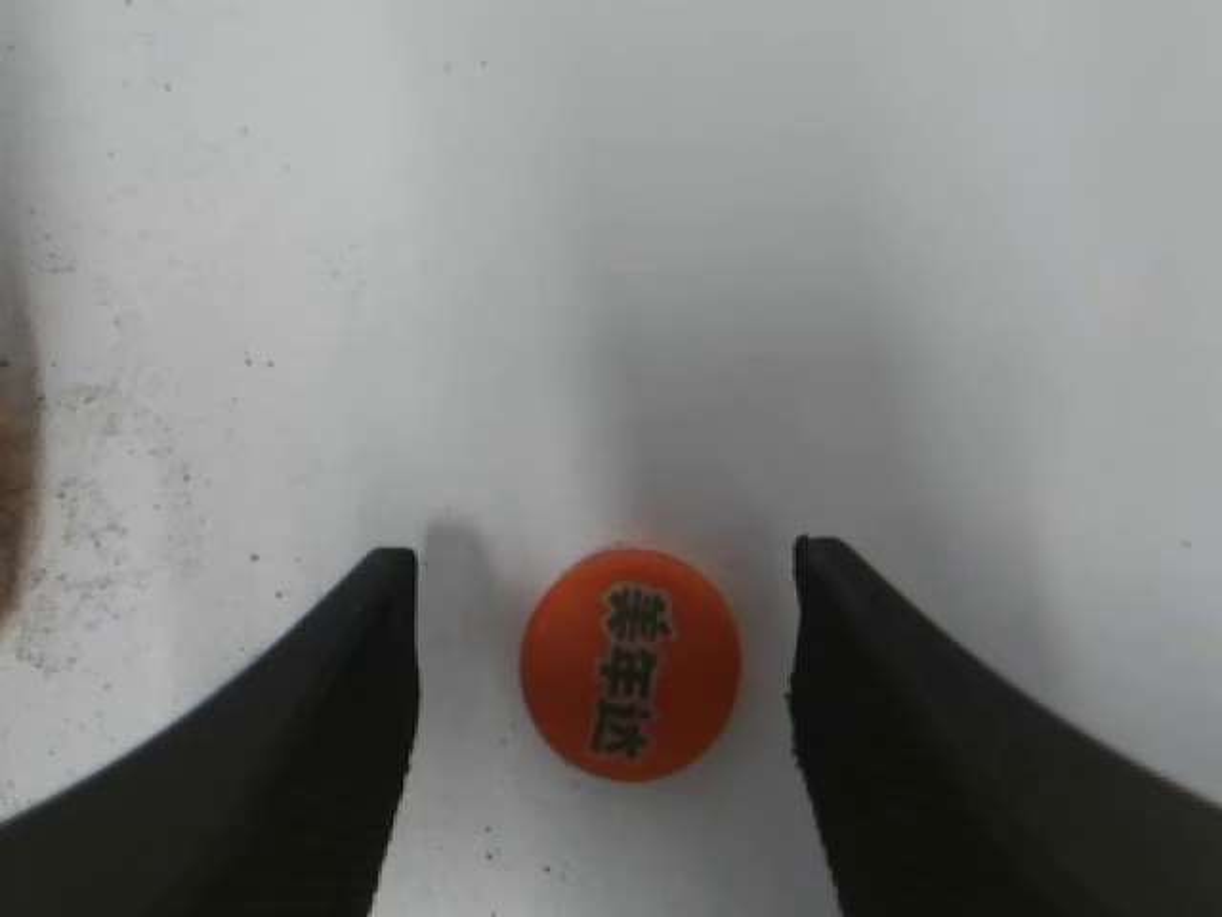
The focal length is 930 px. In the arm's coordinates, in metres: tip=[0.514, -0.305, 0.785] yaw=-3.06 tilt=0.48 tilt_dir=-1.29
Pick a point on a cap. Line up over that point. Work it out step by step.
Cap: pixel (631, 661)
Where the gripper would land: (606, 620)
Offset right in the picture: about 0.004 m
Offset up in the picture: about -0.004 m
Picture right, in the arm's axes = (cos(yaw), sin(yaw)) = (cos(-3.06), sin(-3.06)) = (-0.997, -0.082)
Picture up, in the arm's axes = (-sin(yaw), cos(yaw)) = (0.082, -0.997)
Move = offset right * picture right + offset up * picture up = 0.004 * (-0.997, -0.082) + (-0.004) * (0.082, -0.997) = (-0.004, 0.004) m
Goal = tip + move = (0.514, -0.305) + (-0.004, 0.004) = (0.510, -0.301) m
Distance to move = sqrt((-0.004)^2 + 0.004^2) = 0.006 m
Lined up already (within 0.02 m)? 0.006 < 0.02, so yes
